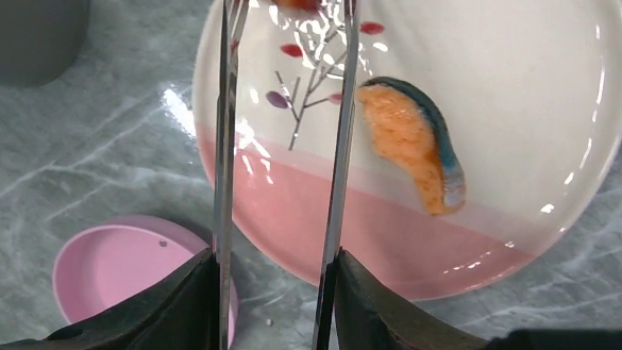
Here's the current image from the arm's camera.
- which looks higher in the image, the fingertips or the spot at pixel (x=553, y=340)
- the fingertips
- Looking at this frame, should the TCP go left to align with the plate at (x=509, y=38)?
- no
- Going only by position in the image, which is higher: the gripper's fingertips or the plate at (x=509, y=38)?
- the plate at (x=509, y=38)
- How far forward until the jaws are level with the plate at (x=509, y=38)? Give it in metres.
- 0.106 m
